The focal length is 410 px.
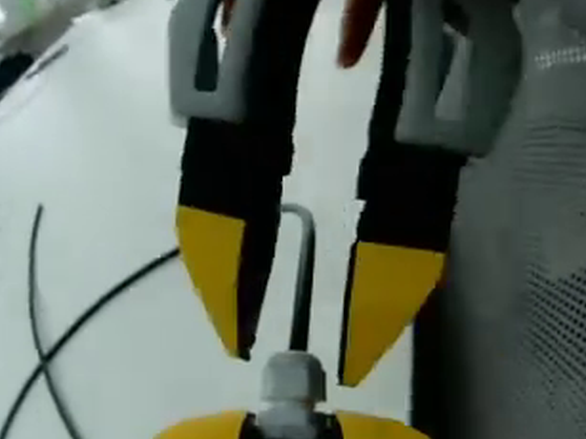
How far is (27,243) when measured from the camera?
0.43m

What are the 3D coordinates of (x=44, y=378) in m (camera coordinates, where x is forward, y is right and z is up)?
(0.291, -0.222, -0.141)

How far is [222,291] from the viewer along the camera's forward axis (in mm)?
102

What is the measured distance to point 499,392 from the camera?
7.34 inches

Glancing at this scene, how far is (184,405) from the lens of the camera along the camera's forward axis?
0.24 meters

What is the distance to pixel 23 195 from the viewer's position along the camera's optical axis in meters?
0.51

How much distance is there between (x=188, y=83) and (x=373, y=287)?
0.07 m

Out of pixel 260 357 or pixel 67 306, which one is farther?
pixel 67 306

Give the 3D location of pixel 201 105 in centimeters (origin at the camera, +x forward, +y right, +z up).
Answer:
(9.2, -2.2, 2.7)

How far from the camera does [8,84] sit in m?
1.15

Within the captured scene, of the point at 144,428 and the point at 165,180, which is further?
the point at 165,180

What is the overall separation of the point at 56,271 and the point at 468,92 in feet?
1.37

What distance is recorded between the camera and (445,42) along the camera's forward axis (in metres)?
0.08

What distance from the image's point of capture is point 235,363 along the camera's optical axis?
25.0cm

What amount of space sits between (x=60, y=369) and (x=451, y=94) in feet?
1.16

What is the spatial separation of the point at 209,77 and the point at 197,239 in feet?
0.13

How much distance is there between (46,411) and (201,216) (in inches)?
11.89

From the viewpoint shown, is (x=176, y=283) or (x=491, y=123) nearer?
(x=491, y=123)

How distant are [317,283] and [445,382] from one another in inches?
4.22

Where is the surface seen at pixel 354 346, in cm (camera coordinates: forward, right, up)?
(9.6, 1.5, -3.1)

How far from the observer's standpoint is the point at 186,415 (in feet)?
0.78

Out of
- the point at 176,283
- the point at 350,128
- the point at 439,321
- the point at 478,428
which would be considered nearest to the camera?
the point at 478,428

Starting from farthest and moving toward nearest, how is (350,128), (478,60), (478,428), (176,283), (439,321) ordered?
1. (350,128)
2. (176,283)
3. (439,321)
4. (478,428)
5. (478,60)
